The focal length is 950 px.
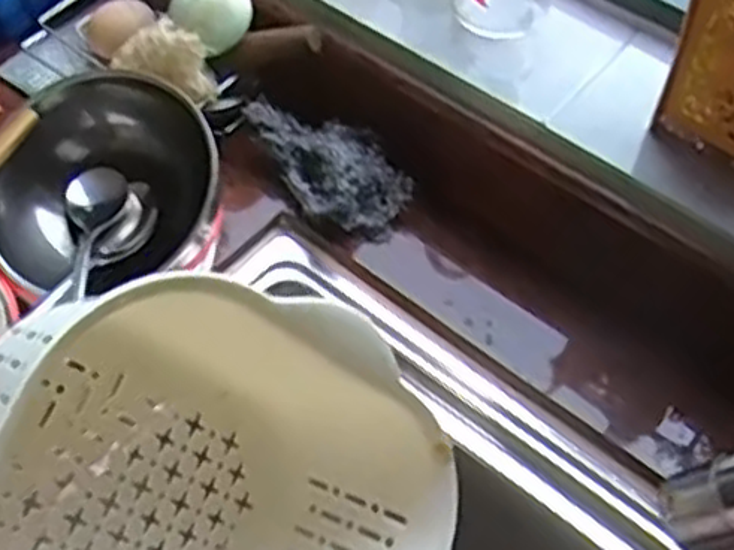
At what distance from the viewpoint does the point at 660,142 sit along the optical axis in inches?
22.65

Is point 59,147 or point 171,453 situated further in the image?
point 59,147

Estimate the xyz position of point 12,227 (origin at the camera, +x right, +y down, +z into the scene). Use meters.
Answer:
(-0.194, -0.026, 0.518)

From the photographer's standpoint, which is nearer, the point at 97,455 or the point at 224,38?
the point at 97,455

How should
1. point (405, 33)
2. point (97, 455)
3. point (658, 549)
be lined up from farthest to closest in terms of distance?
point (405, 33)
point (658, 549)
point (97, 455)

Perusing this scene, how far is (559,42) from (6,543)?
45.7 cm

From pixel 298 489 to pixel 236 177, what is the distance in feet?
0.828

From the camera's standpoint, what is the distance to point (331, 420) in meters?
0.486

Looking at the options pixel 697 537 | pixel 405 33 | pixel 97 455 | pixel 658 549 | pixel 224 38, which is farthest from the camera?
pixel 405 33

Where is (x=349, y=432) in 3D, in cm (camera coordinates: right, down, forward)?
(-0.9, 8.1, 49.1)

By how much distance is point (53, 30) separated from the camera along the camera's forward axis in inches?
27.91

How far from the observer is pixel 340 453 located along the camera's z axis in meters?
0.492

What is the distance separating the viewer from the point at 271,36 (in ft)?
2.078

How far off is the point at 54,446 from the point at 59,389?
2.4 centimetres

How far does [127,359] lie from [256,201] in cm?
25.4

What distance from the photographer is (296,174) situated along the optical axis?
2.040 ft

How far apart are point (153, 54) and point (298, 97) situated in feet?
0.358

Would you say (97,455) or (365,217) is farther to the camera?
(365,217)

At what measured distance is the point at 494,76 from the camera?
2.173 ft

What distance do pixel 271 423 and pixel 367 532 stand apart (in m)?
0.071

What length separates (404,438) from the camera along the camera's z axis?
1.626 feet

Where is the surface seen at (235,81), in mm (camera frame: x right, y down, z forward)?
(-90, -132, 648)

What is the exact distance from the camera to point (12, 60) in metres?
0.704
